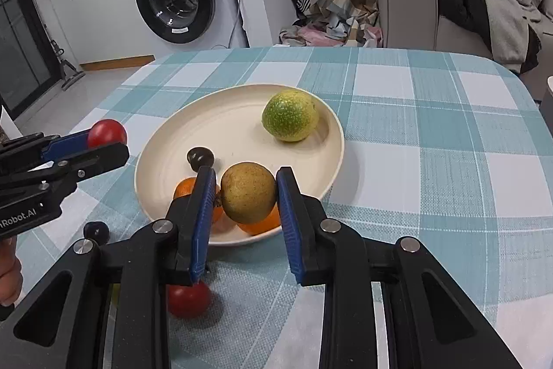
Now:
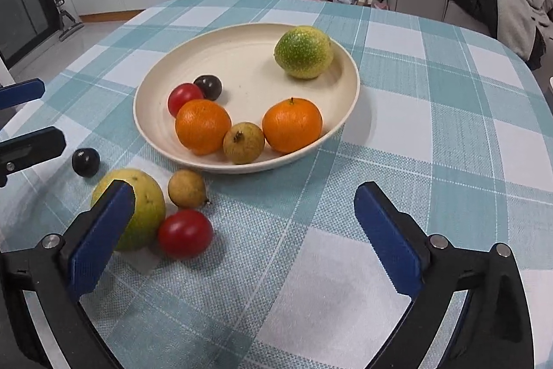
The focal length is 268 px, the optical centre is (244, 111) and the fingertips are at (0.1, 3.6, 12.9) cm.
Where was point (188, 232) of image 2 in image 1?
[190, 296]
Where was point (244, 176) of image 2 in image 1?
[239, 247]
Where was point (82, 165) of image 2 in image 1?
[93, 236]
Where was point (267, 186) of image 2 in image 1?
[261, 254]
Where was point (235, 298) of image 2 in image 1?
[236, 351]
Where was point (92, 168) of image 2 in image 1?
[102, 238]
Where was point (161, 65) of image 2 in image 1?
[157, 136]
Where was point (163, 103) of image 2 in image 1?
[162, 174]
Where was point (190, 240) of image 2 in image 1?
[192, 302]
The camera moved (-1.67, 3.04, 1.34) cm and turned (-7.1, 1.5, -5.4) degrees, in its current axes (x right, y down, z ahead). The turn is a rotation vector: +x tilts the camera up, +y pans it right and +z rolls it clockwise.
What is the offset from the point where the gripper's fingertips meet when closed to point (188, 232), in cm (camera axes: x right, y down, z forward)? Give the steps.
In image 1: (190, 296)
Lens distortion: too large to triangulate
Estimated depth ≈ 12.9 cm
Right of the camera ≈ -3.0 cm
Down from the camera ≈ 6.4 cm
Offset = (right, down, depth) − fingertips = (-3.0, 6.4, 12.9) − (0.1, 3.6, 12.9) = (-3.1, 2.8, 0.0) cm
If I closed now, would that point be between the fingertips? no
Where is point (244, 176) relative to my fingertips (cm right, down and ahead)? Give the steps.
In image 1: (239, 247)
Lens distortion: too large to triangulate
Estimated depth ≈ 18.0 cm
Right of the camera = (x − centre x) × depth / focal length = (244 − 244) × 18.0 / 268 = 0.0 cm
Down from the camera = (y − centre y) × depth / focal length = (176 − 111) × 18.0 / 268 = 4.4 cm
Offset = (right, down, depth) − fingertips = (0.0, 4.4, 18.0) − (0.1, 3.6, 12.9) = (-0.1, 0.8, 5.1) cm
If I closed now, would that point be between the fingertips? no
